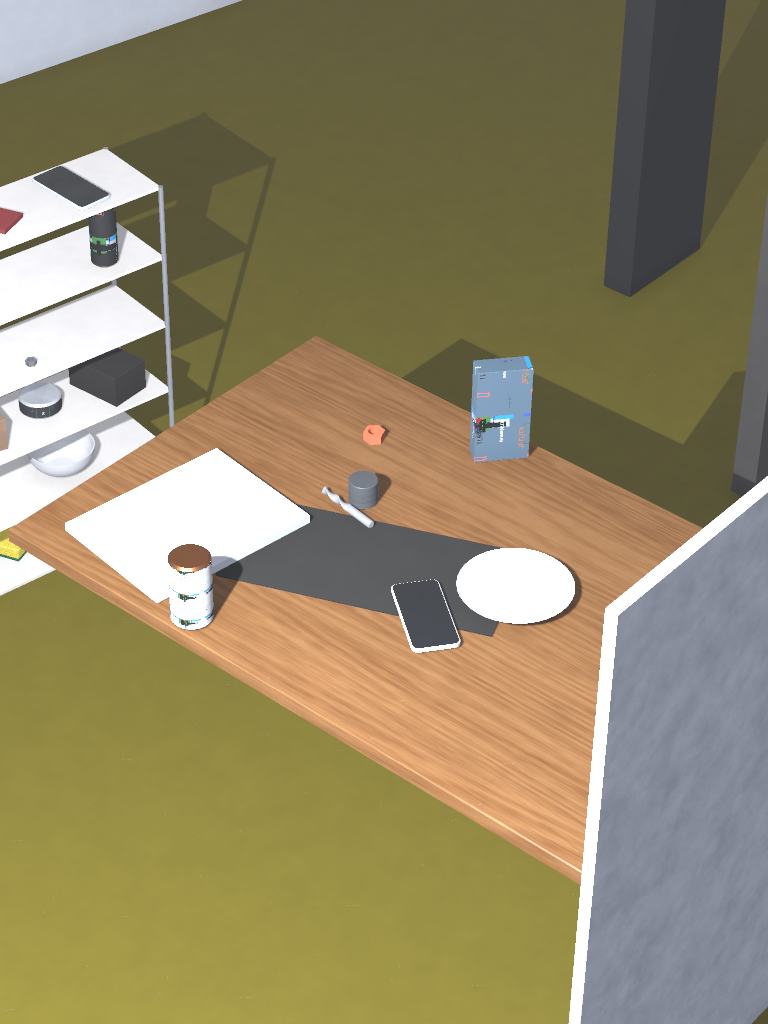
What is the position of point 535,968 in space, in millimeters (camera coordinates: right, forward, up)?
(258, 4256, -776)

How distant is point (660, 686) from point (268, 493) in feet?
3.228

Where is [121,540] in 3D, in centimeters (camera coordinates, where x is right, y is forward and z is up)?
(-41.6, 396.3, -4.5)

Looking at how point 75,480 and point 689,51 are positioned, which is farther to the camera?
point 689,51

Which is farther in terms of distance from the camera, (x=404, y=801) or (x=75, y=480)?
(x=75, y=480)

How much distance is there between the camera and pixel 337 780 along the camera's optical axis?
4610mm

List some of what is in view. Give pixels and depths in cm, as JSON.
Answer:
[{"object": "can", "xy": [190, 586], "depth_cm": 374.3}]

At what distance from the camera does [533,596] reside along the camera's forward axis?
12.681 ft

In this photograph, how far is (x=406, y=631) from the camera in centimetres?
379.1

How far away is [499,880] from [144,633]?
3.092 ft

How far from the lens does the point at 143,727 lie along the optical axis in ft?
15.470

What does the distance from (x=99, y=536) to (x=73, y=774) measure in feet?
2.596

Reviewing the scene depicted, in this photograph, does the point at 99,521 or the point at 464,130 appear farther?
the point at 464,130

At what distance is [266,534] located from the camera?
3980mm

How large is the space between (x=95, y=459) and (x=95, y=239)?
533 millimetres

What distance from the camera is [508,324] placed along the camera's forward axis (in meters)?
5.809

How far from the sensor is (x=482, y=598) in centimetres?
385.7

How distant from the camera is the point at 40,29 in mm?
6686
